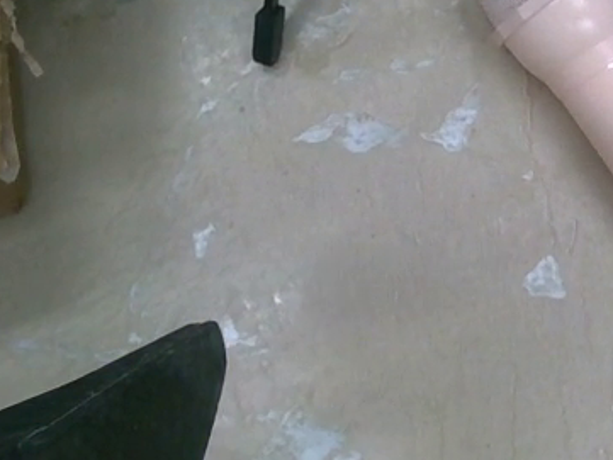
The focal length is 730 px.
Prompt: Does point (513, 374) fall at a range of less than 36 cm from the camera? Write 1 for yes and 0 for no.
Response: 1

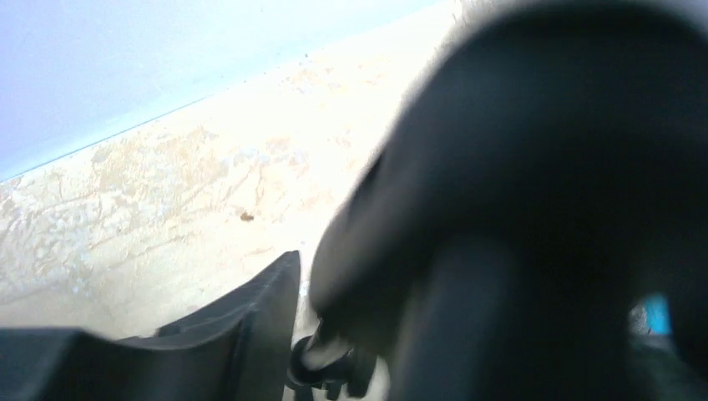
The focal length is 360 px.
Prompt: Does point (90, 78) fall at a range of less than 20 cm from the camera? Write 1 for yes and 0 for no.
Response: 0

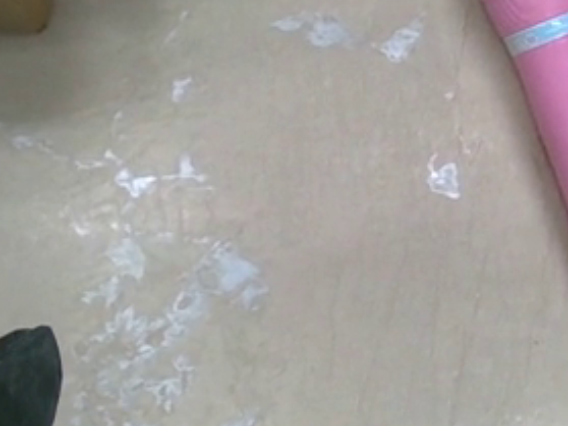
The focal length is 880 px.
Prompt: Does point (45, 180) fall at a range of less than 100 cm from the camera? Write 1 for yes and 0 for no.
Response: 1

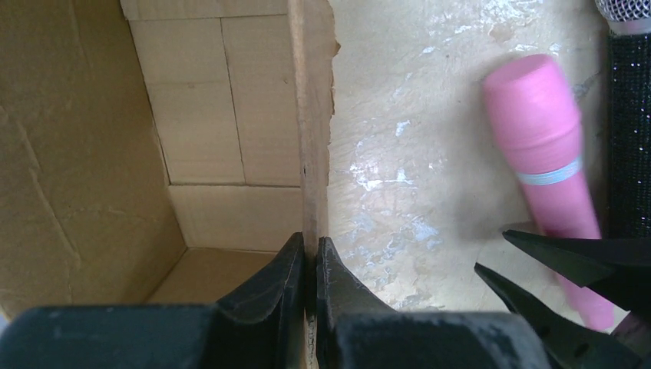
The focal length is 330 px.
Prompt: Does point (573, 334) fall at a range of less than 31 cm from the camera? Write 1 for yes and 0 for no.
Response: 1

